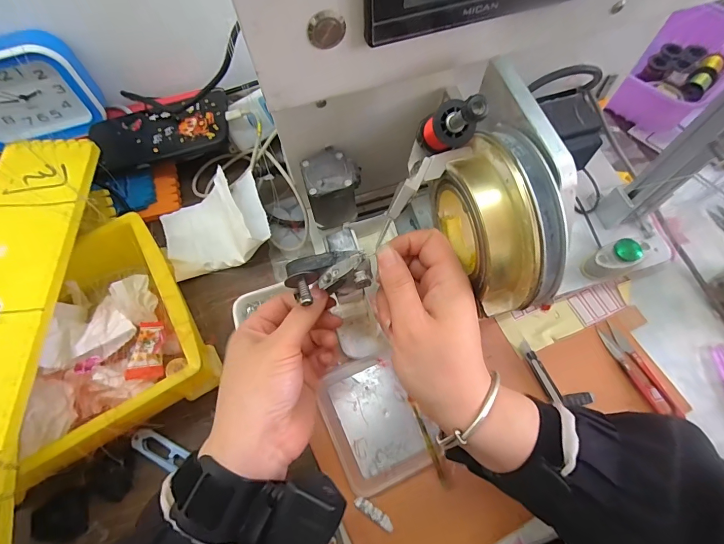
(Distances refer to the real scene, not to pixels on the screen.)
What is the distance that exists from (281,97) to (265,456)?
22.3 cm

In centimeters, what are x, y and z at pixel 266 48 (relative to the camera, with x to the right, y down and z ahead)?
(-5.2, -12.3, 20.8)

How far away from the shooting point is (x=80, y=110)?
454mm

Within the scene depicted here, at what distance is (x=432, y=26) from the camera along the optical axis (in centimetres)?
21.8

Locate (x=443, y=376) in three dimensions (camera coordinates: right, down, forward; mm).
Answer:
(48, 62, 223)

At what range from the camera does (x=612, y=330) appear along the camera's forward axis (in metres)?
0.37

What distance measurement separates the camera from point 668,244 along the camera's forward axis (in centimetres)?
39.6

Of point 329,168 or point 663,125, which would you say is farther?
point 663,125

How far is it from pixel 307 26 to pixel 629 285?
383 millimetres

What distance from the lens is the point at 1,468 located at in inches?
9.95

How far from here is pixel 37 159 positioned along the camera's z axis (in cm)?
35.0

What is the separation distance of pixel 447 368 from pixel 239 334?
14.9cm

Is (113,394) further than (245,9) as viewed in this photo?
Yes

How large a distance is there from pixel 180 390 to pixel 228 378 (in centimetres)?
13.5

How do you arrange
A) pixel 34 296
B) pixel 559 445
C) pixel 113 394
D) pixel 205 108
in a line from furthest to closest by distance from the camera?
pixel 205 108, pixel 113 394, pixel 34 296, pixel 559 445

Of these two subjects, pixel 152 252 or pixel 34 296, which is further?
pixel 152 252

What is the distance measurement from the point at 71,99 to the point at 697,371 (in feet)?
2.38

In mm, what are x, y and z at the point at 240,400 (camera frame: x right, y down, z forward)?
(-77, 81, 238)

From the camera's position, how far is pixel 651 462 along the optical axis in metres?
0.22

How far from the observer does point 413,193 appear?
0.24 meters

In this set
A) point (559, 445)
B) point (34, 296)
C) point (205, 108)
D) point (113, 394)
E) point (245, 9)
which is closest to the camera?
point (245, 9)

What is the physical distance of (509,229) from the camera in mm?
222

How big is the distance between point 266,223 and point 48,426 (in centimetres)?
25.5
